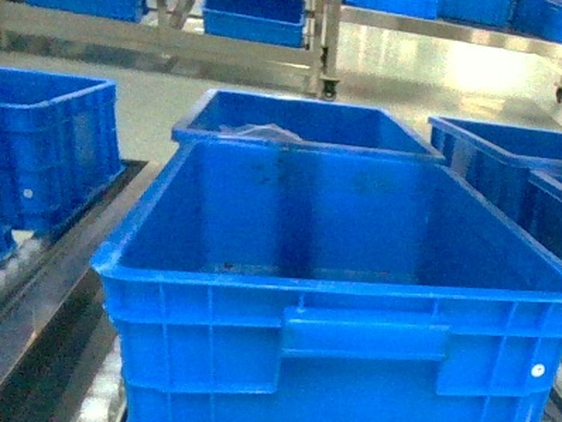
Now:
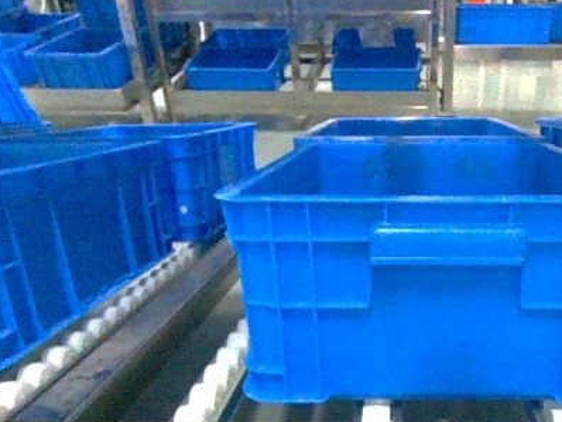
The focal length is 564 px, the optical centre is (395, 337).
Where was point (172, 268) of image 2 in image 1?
[14, 268]
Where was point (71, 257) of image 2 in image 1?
out of view
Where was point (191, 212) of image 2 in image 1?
[38, 197]
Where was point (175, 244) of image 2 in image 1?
[16, 234]
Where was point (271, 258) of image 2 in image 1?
[163, 341]
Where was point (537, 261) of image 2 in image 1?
[456, 350]
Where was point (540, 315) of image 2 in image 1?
[453, 399]
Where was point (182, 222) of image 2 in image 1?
[26, 208]
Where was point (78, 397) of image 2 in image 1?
out of view
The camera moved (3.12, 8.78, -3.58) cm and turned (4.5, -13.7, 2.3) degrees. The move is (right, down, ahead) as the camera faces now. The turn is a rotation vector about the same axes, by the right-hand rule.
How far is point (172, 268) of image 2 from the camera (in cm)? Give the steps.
Match in image 1: (14, 268)
Lens distortion: small
Without the rotation = (14, 268) rotated by (-4.5, 13.7, -2.3) degrees = (186, 329)
Disparity in y = 329 - 268 = 61 px
Pixels from centre = 329 - 337 = -8 px
Depth = (focal length × move down - pixels from centre × move ahead) / disparity = (564 × 8.78 - (-8) × (-3.58)) / 61 = (4951.92 - 28.64) / 61 = 4923.28 / 61 = 80.7 cm
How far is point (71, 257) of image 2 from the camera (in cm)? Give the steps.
Match in image 1: out of view, so can't triangulate
Estimated depth ≈ 60.1 cm
